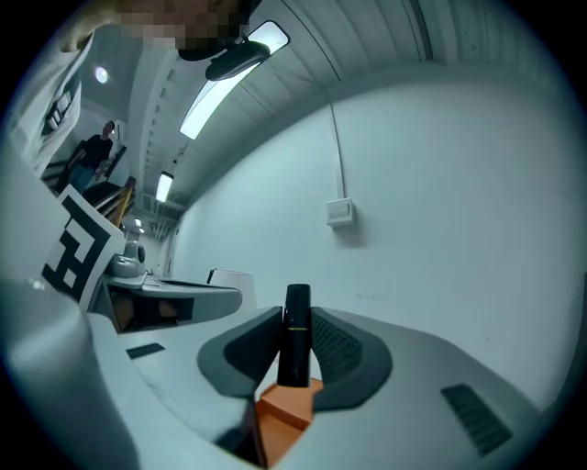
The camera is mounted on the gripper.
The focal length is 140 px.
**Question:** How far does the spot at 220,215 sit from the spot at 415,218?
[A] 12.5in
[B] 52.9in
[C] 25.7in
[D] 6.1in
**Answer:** [B] 52.9in

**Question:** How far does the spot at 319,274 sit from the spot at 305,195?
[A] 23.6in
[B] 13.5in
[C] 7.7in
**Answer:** [B] 13.5in

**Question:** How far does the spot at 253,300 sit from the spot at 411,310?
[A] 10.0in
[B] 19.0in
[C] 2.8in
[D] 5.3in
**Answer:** [B] 19.0in

